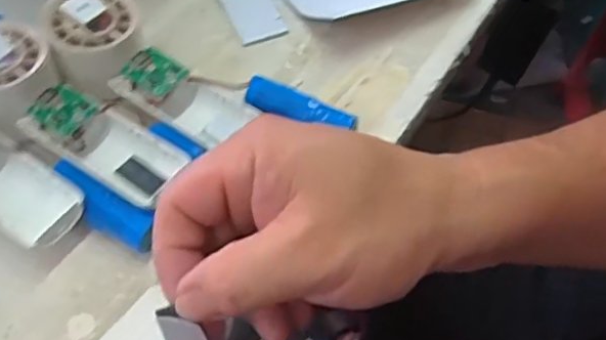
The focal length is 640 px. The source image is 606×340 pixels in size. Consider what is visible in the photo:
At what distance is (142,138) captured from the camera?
0.367m

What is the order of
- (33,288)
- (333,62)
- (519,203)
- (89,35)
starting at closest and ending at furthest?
1. (519,203)
2. (33,288)
3. (89,35)
4. (333,62)

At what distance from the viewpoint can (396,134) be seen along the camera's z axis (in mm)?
402

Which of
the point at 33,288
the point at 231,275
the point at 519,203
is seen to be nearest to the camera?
the point at 231,275

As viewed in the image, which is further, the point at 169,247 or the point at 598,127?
the point at 598,127

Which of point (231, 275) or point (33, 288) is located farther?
point (33, 288)

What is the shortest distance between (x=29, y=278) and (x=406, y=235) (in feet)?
0.727

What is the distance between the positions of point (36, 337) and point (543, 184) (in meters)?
0.254

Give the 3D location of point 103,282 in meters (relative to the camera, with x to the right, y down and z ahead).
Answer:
(-0.107, 0.060, 0.345)

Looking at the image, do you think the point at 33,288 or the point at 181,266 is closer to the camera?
the point at 181,266

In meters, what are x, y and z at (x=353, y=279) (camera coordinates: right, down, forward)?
(0.018, 0.039, 0.228)

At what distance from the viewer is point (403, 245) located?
9.08 inches

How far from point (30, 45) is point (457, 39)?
0.935ft

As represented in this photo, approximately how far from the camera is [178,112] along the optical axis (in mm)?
390

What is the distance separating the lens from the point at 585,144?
0.271 m

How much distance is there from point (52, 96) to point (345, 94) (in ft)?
0.595

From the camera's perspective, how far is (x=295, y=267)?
0.223 metres

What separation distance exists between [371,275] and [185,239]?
0.243ft

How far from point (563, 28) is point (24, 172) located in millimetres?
1459

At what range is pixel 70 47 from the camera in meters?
0.379

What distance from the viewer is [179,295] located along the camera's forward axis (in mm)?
244

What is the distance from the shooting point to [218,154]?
245 mm

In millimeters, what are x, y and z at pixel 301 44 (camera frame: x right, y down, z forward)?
(-1, -89, 449)
